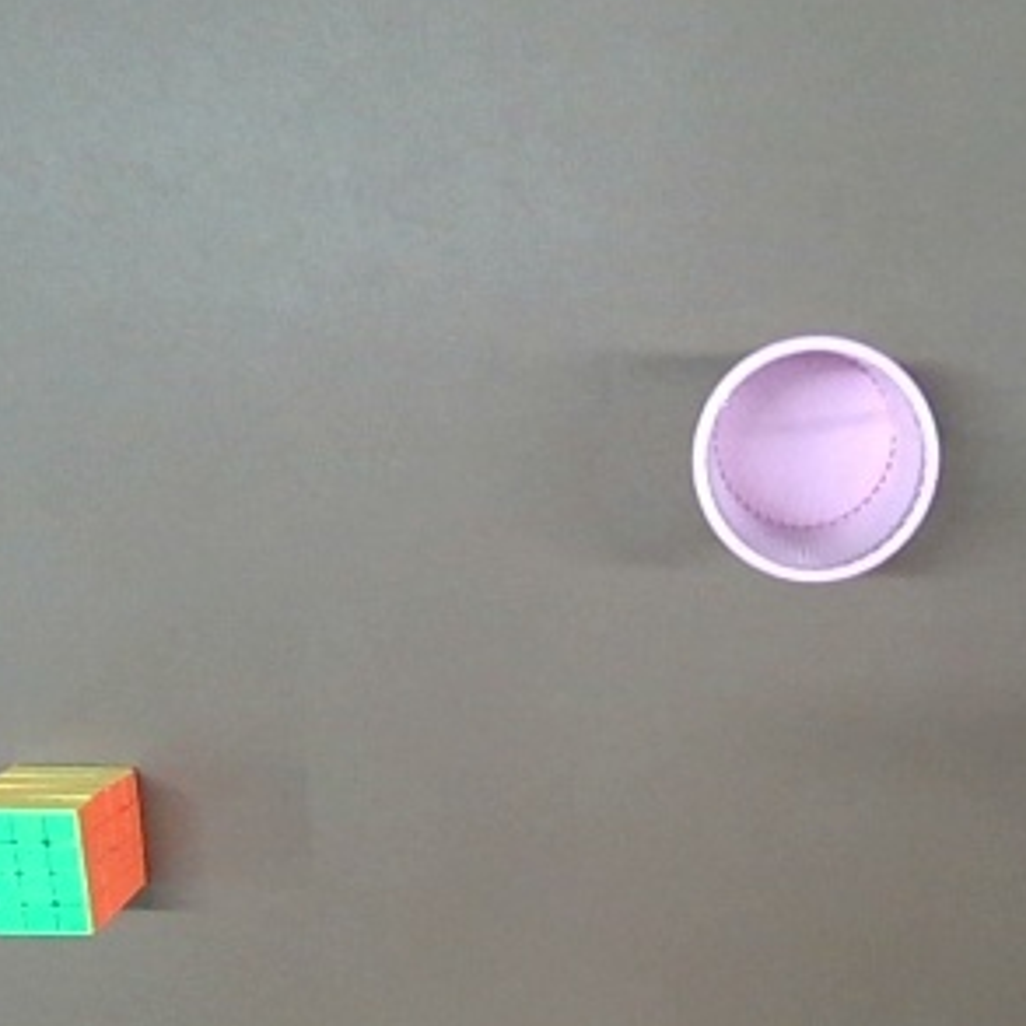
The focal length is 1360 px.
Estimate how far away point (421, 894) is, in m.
0.652
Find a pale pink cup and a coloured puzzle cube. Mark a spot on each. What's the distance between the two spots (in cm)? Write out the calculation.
Pale pink cup: pixel (817, 439), depth ≈ 58.6 cm
Coloured puzzle cube: pixel (47, 842), depth ≈ 58.5 cm
Difference in the image plane ≈ 37.6 cm
Depth difference = 58.6 - 58.5 = 0.1 cm
Total distance = sqrt(difference in the image plane^2 + depth difference^2) = sqrt(37.6^2 + 0.1^2) = 37.6 cm
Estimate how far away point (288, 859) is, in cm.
65.0
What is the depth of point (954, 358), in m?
0.582
